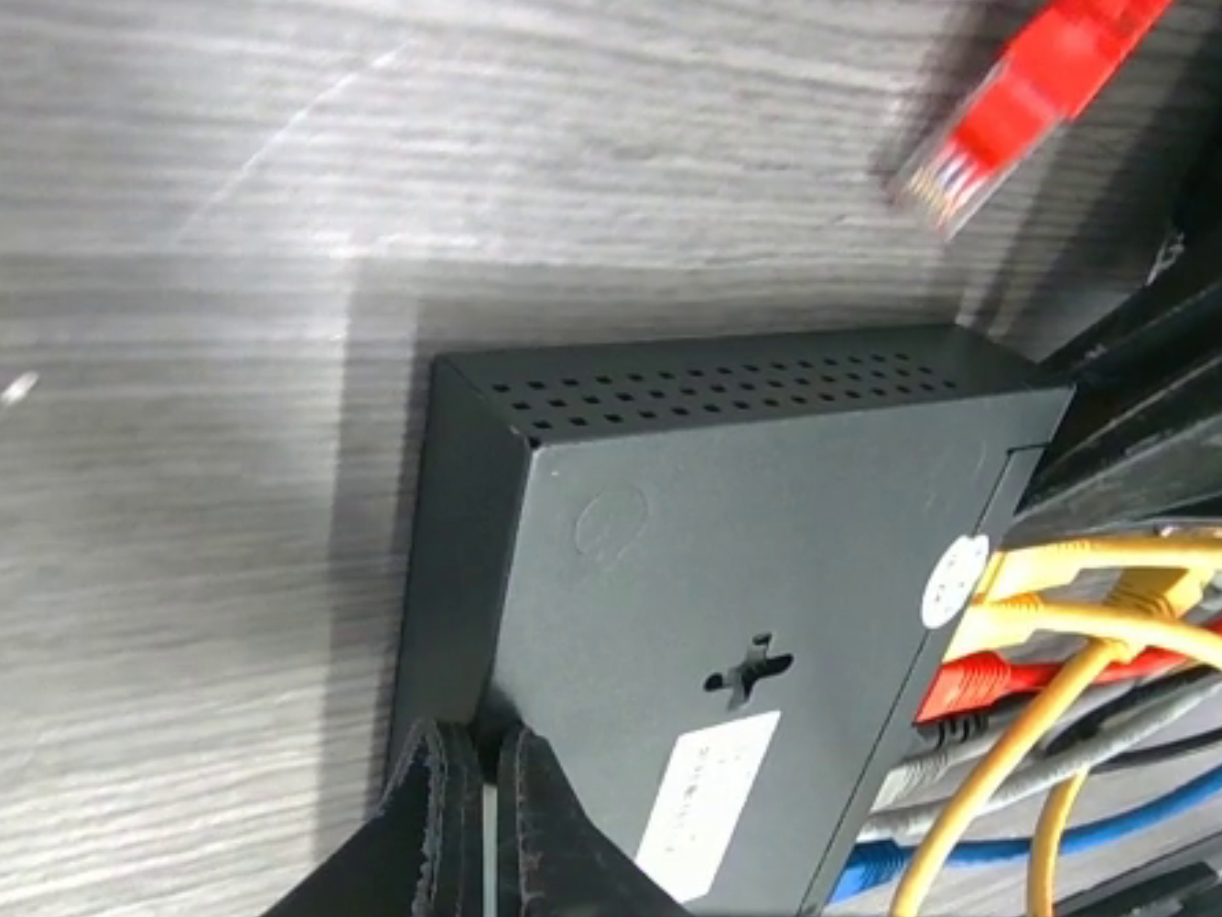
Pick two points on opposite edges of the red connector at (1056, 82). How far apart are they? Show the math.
Real size ≈ 1.3 cm
Edges: (1011, 42), (1083, 105)
Size in the image = √((1083 − 1011)² + (105 − 42)²) = 96 px
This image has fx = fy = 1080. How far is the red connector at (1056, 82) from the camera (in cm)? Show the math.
Depth = focal length × real size ÷ size in the image = 1080 × 1.3 ÷ 96 = 14.6 cm
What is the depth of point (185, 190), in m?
0.111
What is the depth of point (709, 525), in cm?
14.3
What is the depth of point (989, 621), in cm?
20.3
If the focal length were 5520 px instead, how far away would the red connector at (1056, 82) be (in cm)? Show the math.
Depth = focal length × real size ÷ size in the image = 5520 × 1.3 ÷ 96 = 74.8 cm
